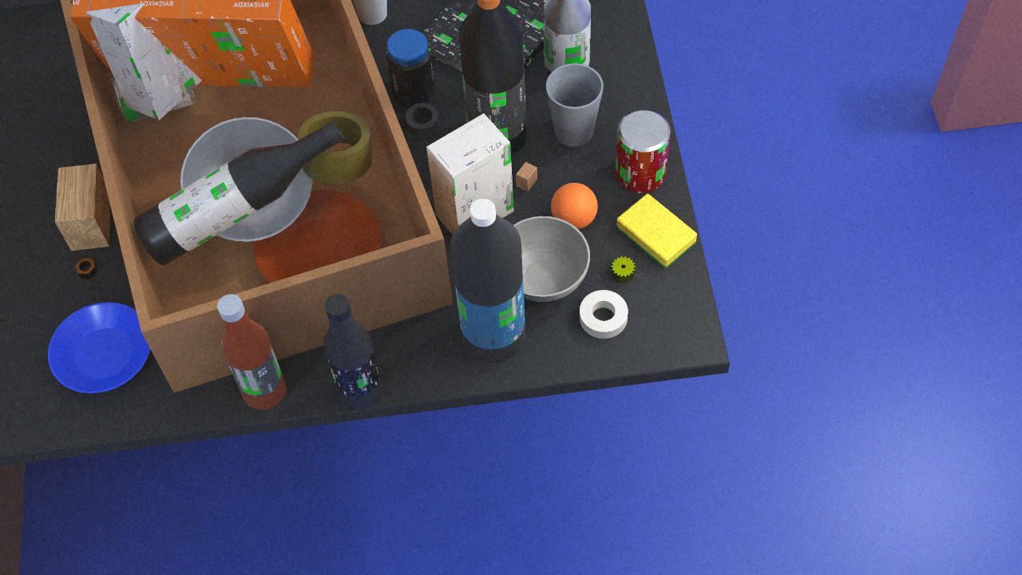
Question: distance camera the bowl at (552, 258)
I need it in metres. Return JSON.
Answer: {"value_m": 1.98}

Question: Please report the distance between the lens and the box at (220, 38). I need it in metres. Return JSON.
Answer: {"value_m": 1.92}

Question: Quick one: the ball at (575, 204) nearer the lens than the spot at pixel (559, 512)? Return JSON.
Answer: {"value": true}

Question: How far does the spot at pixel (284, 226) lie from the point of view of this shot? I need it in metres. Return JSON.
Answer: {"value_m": 1.95}

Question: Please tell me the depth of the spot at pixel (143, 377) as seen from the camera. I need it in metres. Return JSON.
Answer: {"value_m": 1.91}

